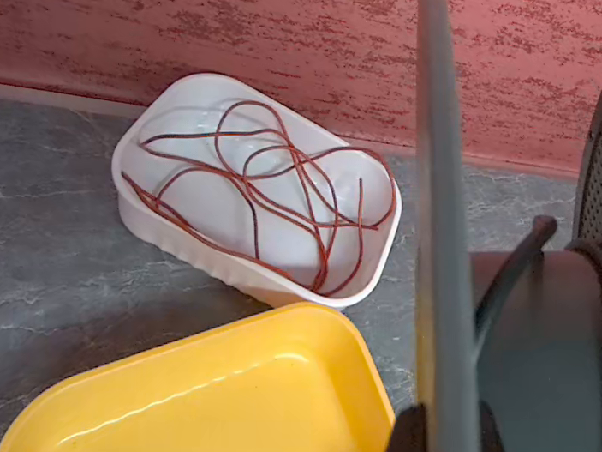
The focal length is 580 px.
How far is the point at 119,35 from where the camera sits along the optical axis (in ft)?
1.875

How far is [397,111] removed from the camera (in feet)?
2.218

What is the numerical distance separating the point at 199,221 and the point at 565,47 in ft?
1.395

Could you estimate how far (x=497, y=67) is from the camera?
2.022 feet

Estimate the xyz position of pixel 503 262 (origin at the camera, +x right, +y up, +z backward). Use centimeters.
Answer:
(4.2, -0.7, -11.8)

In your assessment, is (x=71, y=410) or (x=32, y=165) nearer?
(x=71, y=410)

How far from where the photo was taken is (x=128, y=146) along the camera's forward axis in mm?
530

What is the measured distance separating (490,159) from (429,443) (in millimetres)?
734

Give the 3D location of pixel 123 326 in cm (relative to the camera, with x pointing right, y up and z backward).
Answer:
(-13.2, -6.8, -52.8)

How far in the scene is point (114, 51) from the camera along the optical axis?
1.929 ft

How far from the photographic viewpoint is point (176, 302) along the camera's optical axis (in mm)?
547

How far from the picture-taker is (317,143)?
60.4cm

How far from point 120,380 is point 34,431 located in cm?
5.0

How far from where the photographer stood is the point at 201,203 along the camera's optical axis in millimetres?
590

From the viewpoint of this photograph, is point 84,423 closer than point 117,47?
Yes

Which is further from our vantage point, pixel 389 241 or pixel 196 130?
pixel 196 130

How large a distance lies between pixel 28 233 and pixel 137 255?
8.2 centimetres

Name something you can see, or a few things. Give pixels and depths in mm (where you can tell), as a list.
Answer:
- white tray (214, 203): 594 mm
- tangled red wire (266, 185)
